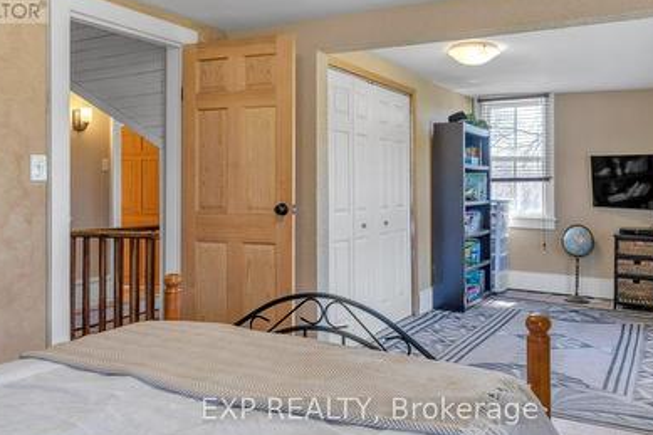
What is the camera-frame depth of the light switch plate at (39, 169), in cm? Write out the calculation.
Edge pixels: (38, 153), (38, 182)
Actual span parallel to the image plane ≈ 14.1 cm
Span in pixels = 182 - 153 = 29 px
Focal length ≈ 560 px
Depth = focal length × actual span / span in pixels = 560 × 14.1 / 29 = 272.3 cm
